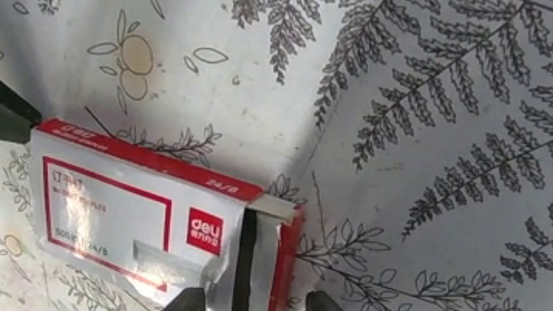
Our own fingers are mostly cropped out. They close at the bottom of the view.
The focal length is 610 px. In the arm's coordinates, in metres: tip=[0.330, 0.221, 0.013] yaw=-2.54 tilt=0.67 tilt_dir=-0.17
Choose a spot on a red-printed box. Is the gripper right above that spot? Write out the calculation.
Red-printed box: at (161, 225)
Where the gripper would land: (254, 303)
Offset right in the image ≈ -0.026 m
Offset up in the image ≈ 0.017 m
Image right, in the arm's axes = (cos(yaw), sin(yaw)) = (cos(-2.54), sin(-2.54)) = (-0.824, -0.566)
Image up, in the arm's axes = (-sin(yaw), cos(yaw)) = (0.566, -0.824)
Move = offset right * image right + offset up * image up = -0.026 * (-0.824, -0.566) + 0.017 * (0.566, -0.824) = (0.031, 0.001) m
New position = tip + move = (0.330, 0.221) + (0.031, 0.001) = (0.361, 0.222) m
Length of the move = sqrt(0.031^2 + 0.001^2) = 0.031 m
Lined up (within 0.02 m)? 0.031 >= 0.02, so no
